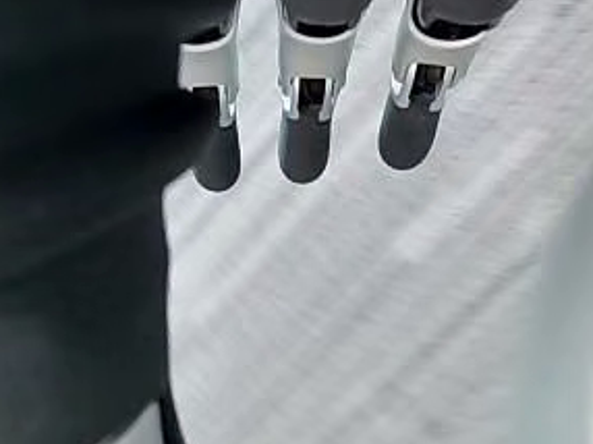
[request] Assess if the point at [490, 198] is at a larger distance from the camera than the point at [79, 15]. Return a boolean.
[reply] True
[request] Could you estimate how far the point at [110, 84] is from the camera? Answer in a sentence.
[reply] The depth is 4.8 centimetres.
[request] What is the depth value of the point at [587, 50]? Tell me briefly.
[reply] Approximately 57.7 centimetres.
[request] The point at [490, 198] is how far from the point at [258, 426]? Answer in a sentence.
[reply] They're about 33.0 centimetres apart.
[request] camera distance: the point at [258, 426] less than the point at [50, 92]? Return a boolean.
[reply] False
